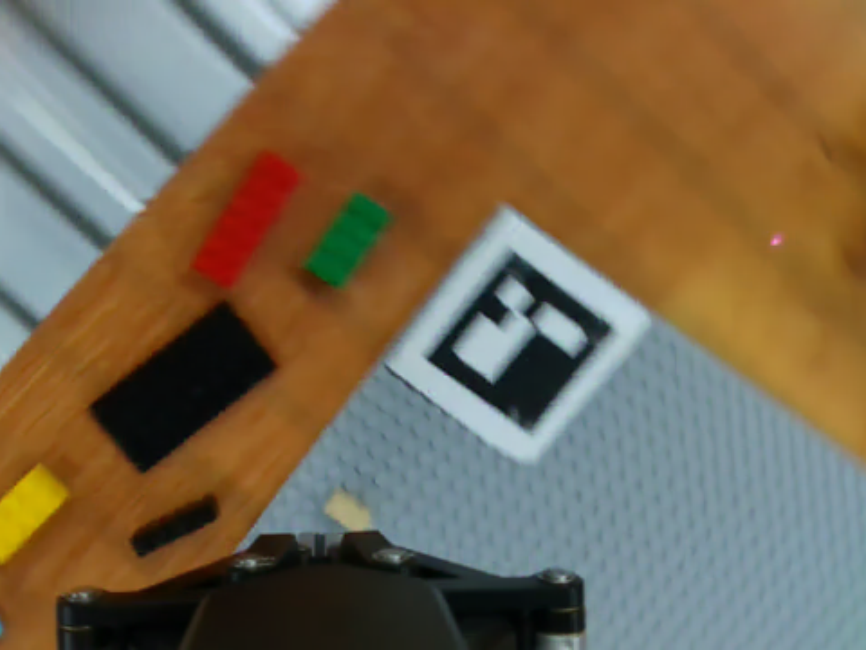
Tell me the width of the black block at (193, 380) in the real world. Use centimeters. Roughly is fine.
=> 3
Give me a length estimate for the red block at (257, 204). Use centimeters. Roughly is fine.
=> 5
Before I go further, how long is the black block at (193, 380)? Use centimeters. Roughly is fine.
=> 6
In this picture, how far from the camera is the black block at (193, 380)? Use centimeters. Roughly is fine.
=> 29
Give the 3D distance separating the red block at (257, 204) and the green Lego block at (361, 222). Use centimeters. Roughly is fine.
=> 4
